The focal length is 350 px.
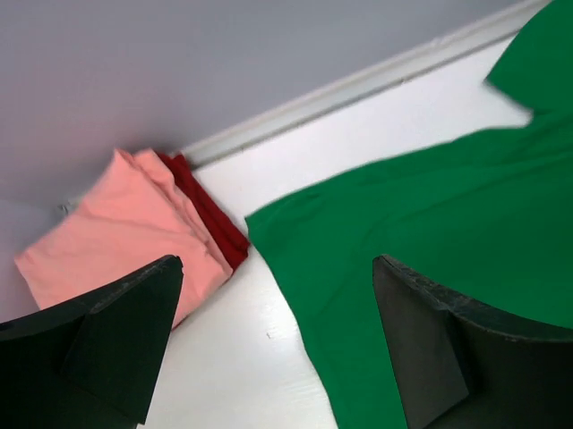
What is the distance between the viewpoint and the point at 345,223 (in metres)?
0.426

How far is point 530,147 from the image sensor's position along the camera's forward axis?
38.2 cm

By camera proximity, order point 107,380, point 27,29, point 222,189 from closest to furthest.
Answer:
point 107,380 → point 27,29 → point 222,189

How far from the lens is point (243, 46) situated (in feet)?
1.199

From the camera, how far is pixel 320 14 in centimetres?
35.3

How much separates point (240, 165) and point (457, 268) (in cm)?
29.9

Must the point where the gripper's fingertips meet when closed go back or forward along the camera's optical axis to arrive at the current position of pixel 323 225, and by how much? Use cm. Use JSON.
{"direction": "forward", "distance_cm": 28.5}

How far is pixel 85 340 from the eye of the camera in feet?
0.264

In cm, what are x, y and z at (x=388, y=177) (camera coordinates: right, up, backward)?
(11.8, 5.0, -41.7)

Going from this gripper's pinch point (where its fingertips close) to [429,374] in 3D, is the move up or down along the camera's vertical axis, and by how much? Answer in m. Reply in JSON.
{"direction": "down", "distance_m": 0.023}

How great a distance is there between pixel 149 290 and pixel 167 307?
20 mm

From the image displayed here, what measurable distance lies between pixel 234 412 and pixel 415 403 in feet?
1.278

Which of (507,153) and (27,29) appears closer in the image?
(27,29)

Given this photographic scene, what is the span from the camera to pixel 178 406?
44.6 centimetres

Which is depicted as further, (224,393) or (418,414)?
(224,393)

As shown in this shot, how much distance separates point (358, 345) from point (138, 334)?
1.099ft

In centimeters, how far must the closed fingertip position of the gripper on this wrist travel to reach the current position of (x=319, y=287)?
28.5

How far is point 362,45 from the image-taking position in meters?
0.413

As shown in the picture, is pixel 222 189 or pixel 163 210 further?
pixel 222 189

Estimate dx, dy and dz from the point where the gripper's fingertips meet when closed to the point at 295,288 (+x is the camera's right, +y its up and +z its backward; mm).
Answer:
(14, -68, -282)

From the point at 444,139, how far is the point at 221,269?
30.5 cm

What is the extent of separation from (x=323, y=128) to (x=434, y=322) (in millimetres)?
400

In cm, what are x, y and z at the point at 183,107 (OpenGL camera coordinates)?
(-13.1, 13.8, -43.0)

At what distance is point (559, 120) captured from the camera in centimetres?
38.0

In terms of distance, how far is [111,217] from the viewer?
1.488ft

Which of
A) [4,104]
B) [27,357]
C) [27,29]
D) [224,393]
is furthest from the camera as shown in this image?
[224,393]

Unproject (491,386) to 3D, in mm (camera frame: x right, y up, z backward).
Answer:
(36, -30, -62)
